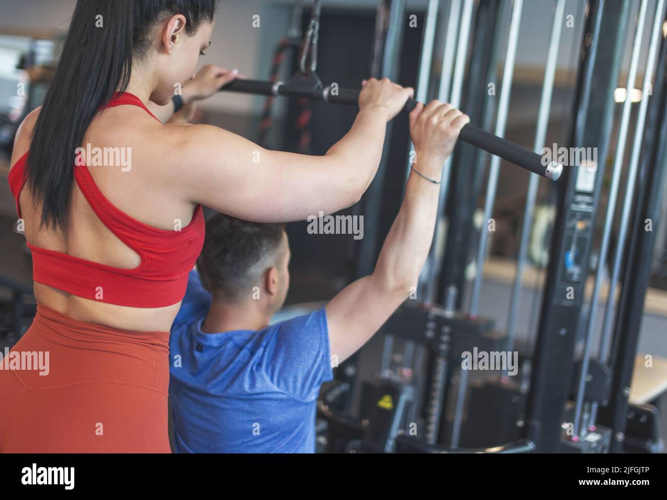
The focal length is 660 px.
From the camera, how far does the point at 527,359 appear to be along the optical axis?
8.61ft

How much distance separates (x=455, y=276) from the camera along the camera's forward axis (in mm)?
2518

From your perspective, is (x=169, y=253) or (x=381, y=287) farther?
(x=381, y=287)

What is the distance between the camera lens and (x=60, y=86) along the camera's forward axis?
0.99 meters

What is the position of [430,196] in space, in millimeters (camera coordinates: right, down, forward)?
(175, -96, 1188)

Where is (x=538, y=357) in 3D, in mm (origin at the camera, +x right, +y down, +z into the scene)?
(502, 263, 1620)

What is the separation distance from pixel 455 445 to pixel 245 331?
1458mm

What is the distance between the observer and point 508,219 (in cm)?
575

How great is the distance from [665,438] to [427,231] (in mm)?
2976

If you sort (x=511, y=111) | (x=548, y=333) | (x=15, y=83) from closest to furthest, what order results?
1. (x=548, y=333)
2. (x=511, y=111)
3. (x=15, y=83)

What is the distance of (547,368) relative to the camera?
1623 mm

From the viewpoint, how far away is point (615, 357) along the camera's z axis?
190 cm

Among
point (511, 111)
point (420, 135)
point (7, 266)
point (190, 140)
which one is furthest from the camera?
point (511, 111)

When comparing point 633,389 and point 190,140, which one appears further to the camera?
point 633,389

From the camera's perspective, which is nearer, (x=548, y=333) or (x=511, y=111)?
(x=548, y=333)

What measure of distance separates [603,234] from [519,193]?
4.58 m

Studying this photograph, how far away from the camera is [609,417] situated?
194 centimetres

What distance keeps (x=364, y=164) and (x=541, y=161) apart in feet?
1.02

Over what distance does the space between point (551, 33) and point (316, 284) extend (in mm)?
4374

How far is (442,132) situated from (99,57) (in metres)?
0.57

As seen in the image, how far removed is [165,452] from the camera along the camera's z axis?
1.02m

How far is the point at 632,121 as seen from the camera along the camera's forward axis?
17.5 ft

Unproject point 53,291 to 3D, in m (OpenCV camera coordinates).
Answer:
(-0.43, 0.06, 1.01)
